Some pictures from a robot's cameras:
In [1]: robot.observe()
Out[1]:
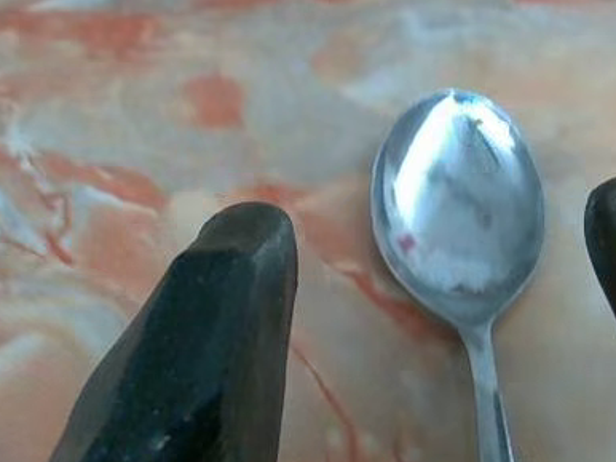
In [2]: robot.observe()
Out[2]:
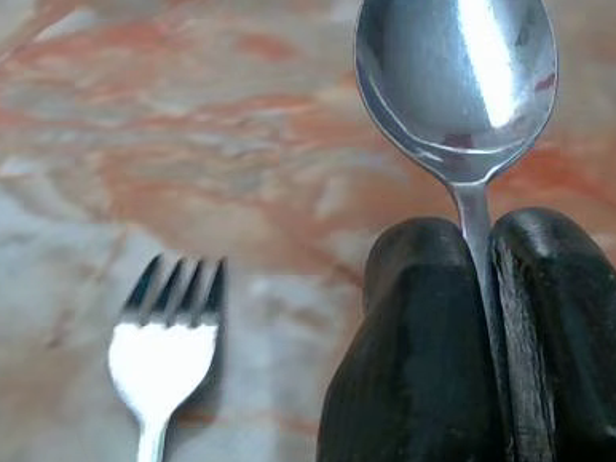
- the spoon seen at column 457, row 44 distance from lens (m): 0.115
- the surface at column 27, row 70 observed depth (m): 0.252
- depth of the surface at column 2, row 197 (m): 0.206
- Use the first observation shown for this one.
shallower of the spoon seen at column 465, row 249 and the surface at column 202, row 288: surface at column 202, row 288
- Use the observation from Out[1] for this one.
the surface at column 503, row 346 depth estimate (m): 0.129
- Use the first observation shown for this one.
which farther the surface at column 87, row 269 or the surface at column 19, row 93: surface at column 19, row 93
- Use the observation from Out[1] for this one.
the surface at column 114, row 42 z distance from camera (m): 0.214
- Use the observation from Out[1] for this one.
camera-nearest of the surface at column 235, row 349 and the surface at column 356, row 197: surface at column 235, row 349
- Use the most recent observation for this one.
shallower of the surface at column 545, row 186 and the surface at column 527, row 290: surface at column 527, row 290
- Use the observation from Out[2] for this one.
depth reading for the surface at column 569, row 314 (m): 0.064
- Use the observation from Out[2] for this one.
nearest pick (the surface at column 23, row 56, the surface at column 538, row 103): surface at column 538, row 103
